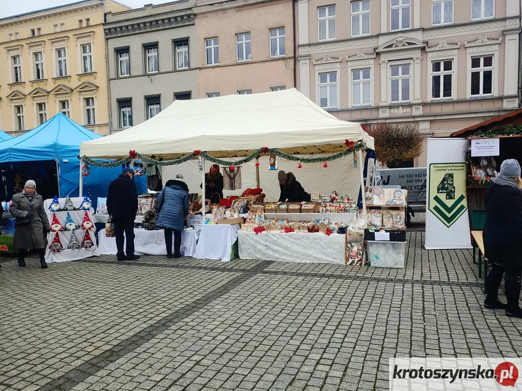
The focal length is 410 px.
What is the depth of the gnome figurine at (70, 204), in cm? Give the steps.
Opposite edges: (68, 195), (68, 211)
Real size: about 32.2 cm
Size in the image = 211 - 195 = 16 px
Depth = focal length * real size / size in the image = 410 * 32.2 / 16 = 825.1 cm
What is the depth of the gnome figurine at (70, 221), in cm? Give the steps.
Opposite edges: (67, 212), (76, 229)
Real size: about 40.3 cm
Size in the image = sqrt((76 - 67)^2 + (229 - 212)^2) = 19 px
Depth = focal length * real size / size in the image = 410 * 40.3 / 19 = 869.6 cm
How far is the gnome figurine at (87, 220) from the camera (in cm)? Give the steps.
Opposite edges: (87, 210), (87, 229)
Real size: about 39.6 cm
Size in the image = 229 - 210 = 19 px
Depth = focal length * real size / size in the image = 410 * 39.6 / 19 = 854.5 cm
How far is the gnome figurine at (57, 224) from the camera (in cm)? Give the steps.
Opposite edges: (53, 213), (63, 230)
Real size: about 39.3 cm
Size in the image = sqrt((63 - 53)^2 + (230 - 213)^2) = 20 px
Depth = focal length * real size / size in the image = 410 * 39.3 / 20 = 805.6 cm
